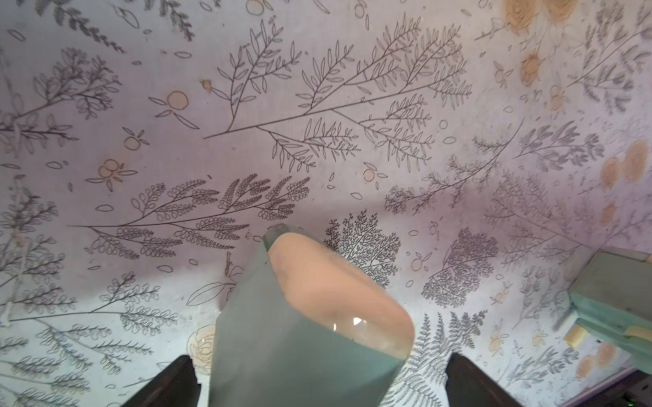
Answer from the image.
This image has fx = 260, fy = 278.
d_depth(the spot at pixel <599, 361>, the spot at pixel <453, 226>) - 10 cm
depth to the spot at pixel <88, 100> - 11 cm
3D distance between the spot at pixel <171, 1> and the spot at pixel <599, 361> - 48 cm
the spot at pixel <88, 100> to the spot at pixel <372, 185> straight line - 14 cm
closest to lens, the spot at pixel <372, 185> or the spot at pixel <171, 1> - The spot at pixel <171, 1>
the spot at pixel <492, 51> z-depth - 18 cm
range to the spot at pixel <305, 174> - 15 cm
